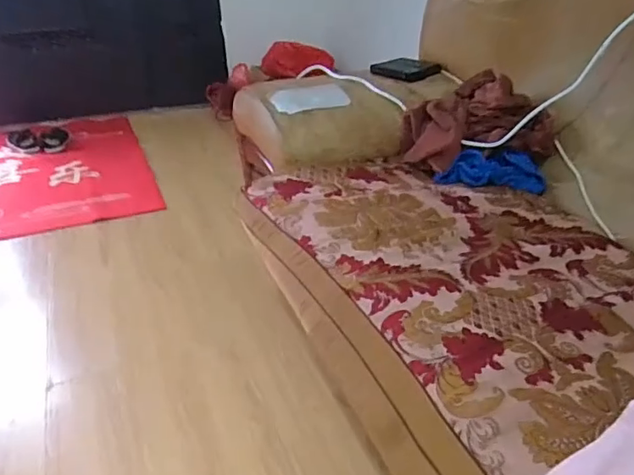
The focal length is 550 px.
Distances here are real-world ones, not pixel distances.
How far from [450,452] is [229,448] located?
0.71 meters

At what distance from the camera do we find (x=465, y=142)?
1274mm

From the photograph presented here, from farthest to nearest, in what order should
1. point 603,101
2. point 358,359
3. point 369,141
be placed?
1. point 369,141
2. point 603,101
3. point 358,359

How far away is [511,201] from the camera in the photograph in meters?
1.15

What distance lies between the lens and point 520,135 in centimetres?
125.2

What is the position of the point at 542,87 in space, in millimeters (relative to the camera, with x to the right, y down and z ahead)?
(540, -359, 1276)

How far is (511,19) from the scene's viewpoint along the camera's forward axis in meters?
1.36

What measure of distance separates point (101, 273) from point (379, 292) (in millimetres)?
1236

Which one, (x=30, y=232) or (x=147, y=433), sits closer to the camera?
(x=147, y=433)

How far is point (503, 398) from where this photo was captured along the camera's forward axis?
0.65 metres

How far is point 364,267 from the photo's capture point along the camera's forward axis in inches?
36.60

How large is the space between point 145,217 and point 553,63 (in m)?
1.51

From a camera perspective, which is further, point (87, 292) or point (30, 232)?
point (30, 232)

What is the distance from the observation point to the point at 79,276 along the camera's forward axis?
1814 millimetres

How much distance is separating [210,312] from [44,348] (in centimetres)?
43.0

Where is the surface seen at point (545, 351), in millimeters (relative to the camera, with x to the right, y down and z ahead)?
(308, 155, 715)

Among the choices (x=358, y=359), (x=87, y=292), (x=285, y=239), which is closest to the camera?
(x=358, y=359)

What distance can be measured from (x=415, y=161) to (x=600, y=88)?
0.45 meters

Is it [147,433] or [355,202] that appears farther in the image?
[147,433]

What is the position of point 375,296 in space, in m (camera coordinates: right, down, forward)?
(0.094, 0.094, 0.865)

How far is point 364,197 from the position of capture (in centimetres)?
114.2

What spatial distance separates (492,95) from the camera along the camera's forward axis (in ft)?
4.22

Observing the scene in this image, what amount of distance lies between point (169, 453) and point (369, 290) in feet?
2.08
